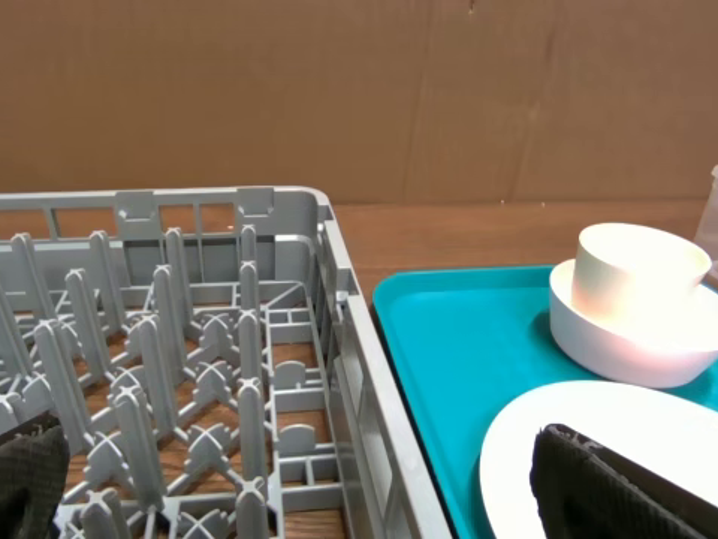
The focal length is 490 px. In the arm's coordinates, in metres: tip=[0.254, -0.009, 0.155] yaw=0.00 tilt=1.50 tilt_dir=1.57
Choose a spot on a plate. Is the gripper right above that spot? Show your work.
Plate: pixel (700, 449)
Spot straight below the gripper: below the picture
Offset right in the picture ≈ 0.235 m
Offset up in the picture ≈ 0.125 m
Picture right, in the arm's axes = (cos(yaw), sin(yaw)) = (cos(0.00), sin(0.00)) = (1.000, 0.000)
Picture up, in the arm's axes = (-sin(yaw), cos(yaw)) = (0.000, 1.000)
Move = offset right × picture right + offset up × picture up = 0.235 × (1.000, 0.000) + 0.125 × (0.000, 1.000) = (0.235, 0.125) m
New position = tip + move = (0.254, -0.009) + (0.235, 0.125) = (0.489, 0.116) m
Distance to move = √(0.235² + 0.125²) = 0.266 m
Lined up (within 0.02 m)? 0.266 ≥ 0.02, so no
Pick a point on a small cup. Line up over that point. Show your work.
Small cup: pixel (640, 268)
Spot straight below the gripper: below the picture
Offset right in the picture ≈ 0.215 m
Offset up in the picture ≈ 0.199 m
Picture right, in the arm's axes = (cos(yaw), sin(yaw)) = (cos(0.00), sin(0.00)) = (1.000, 0.000)
Picture up, in the arm's axes = (-sin(yaw), cos(yaw)) = (0.000, 1.000)
Move = offset right × picture right + offset up × picture up = 0.215 × (1.000, 0.000) + 0.199 × (0.000, 1.000) = (0.215, 0.199) m
New position = tip + move = (0.254, -0.009) + (0.215, 0.199) = (0.469, 0.190) m
Distance to move = √(0.215² + 0.199²) = 0.293 m
Lined up before moving (within 0.02 m)? 0.293 ≥ 0.02, so no
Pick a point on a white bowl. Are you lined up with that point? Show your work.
White bowl: pixel (657, 357)
Spot straight below the gripper: below the picture
Offset right in the picture ≈ 0.230 m
Offset up in the picture ≈ 0.174 m
Picture right, in the arm's axes = (cos(yaw), sin(yaw)) = (cos(0.00), sin(0.00)) = (1.000, 0.000)
Picture up, in the arm's axes = (-sin(yaw), cos(yaw)) = (0.000, 1.000)
Move = offset right × picture right + offset up × picture up = 0.230 × (1.000, 0.000) + 0.174 × (0.000, 1.000) = (0.230, 0.174) m
New position = tip + move = (0.254, -0.009) + (0.230, 0.174) = (0.484, 0.165) m
Distance to move = √(0.230² + 0.174²) = 0.288 m
Lined up (within 0.02 m)? 0.288 ≥ 0.02, so no
